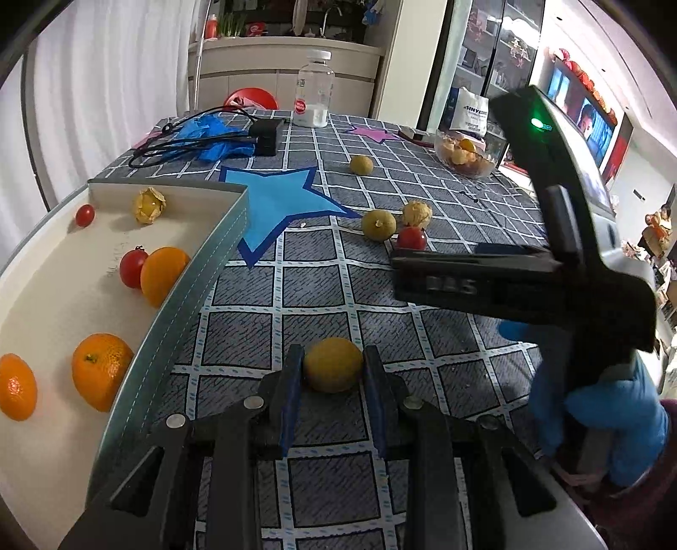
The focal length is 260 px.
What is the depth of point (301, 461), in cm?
9.5
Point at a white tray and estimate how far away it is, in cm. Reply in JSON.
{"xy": [186, 292], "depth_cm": 11.7}
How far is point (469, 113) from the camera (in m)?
1.249
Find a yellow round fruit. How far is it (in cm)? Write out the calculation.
Location: (333, 369)
Edge pixels: (333, 336), (333, 393)
Size in pixels = 393 - 336 = 57 px
Physical size: about 2.5 cm
Depth = focal length * physical size / size in pixels = 260 * 2.5 / 57 = 11.4 cm
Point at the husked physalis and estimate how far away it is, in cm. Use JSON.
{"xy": [149, 204], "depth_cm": 16.6}
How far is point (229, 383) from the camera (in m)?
0.114
